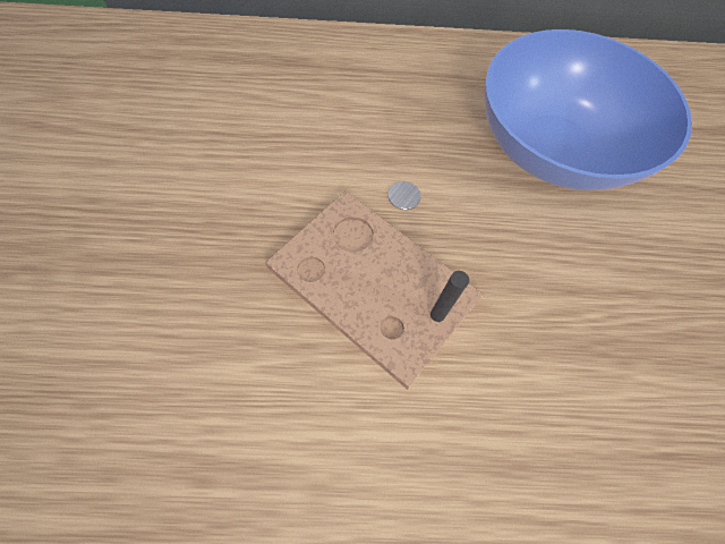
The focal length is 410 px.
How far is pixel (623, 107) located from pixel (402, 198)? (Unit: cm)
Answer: 20.3
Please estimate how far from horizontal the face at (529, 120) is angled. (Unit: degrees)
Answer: 4
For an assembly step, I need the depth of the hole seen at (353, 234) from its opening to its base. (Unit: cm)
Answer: 0.4
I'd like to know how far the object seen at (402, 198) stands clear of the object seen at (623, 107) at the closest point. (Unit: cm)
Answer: 6.7
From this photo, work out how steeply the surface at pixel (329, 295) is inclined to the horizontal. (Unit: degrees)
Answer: 0
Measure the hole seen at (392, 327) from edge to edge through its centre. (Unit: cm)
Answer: 1.5
